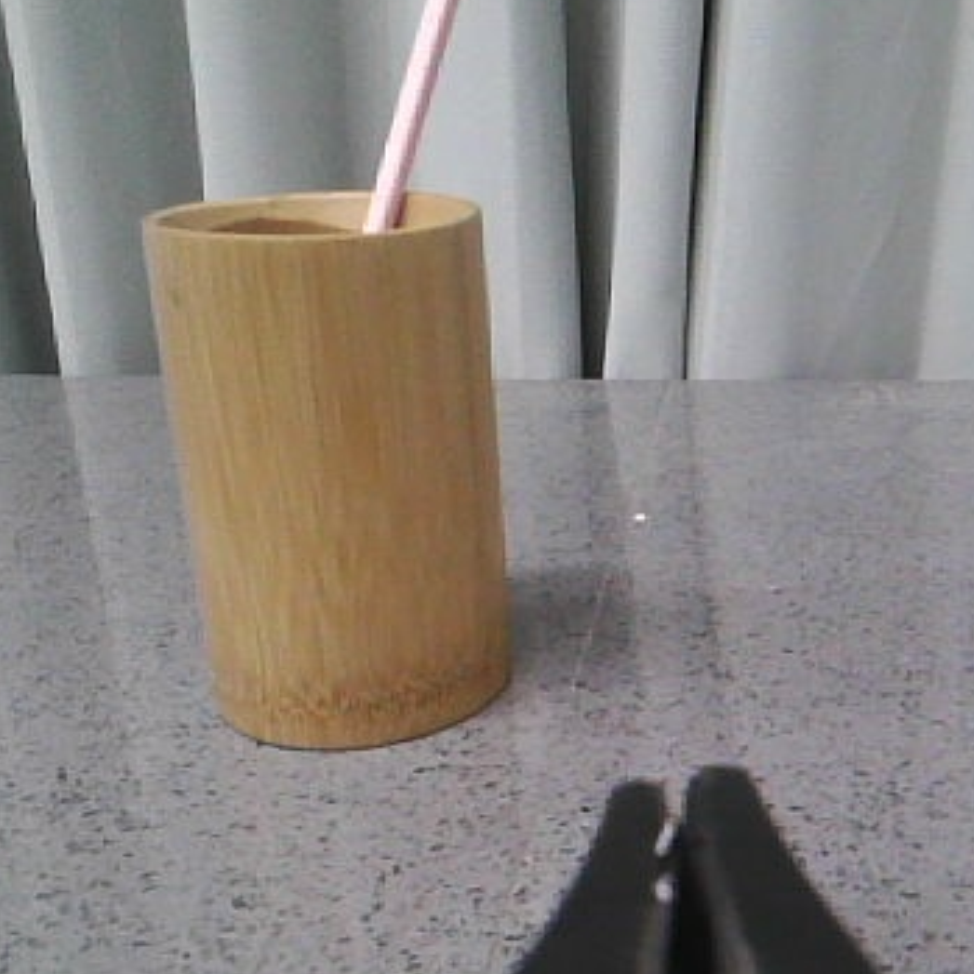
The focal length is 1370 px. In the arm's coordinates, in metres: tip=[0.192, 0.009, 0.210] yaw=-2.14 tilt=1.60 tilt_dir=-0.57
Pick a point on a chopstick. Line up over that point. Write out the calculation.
Chopstick: at (433, 48)
Going straight down, the gripper lands: below the picture
Error right in the picture ≈ -0.063 m
Error up in the picture ≈ 0.291 m
Picture right, in the arm's axes = (cos(yaw), sin(yaw)) = (cos(-2.14), sin(-2.14)) = (-0.539, -0.842)
Picture up, in the arm's axes = (-sin(yaw), cos(yaw)) = (0.842, -0.539)
Move = error right × picture right + error up × picture up = -0.063 × (-0.539, -0.842) + 0.291 × (0.842, -0.539) = (0.279, -0.104) m
Target = tip + move = (0.192, 0.009) + (0.279, -0.104) = (0.471, -0.095) m
Length of the move = √(0.279² + (-0.104)²) = 0.298 m
Lined up already (within 0.02 m)? 0.298 ≥ 0.02, so no
